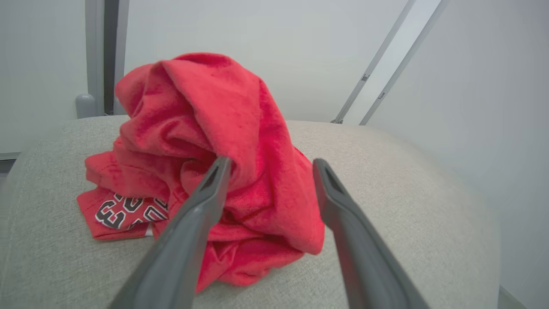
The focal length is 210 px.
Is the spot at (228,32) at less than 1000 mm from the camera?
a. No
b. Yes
b. Yes
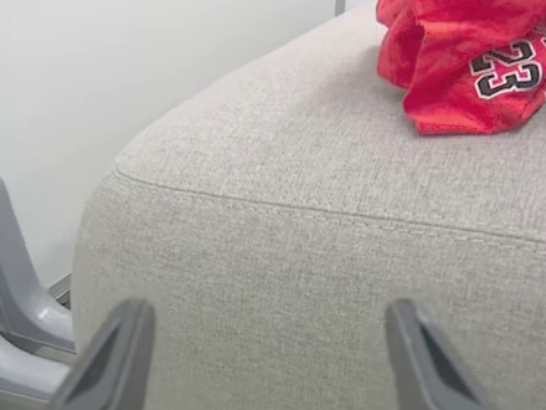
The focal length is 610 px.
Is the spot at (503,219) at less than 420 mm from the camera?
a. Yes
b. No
a. Yes
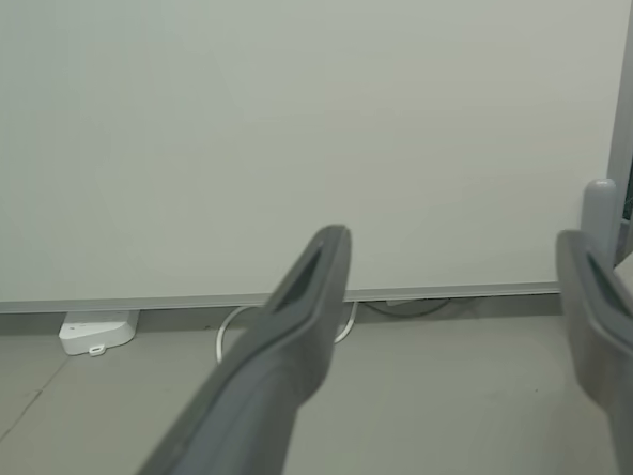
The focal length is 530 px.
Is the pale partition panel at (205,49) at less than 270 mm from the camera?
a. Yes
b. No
b. No
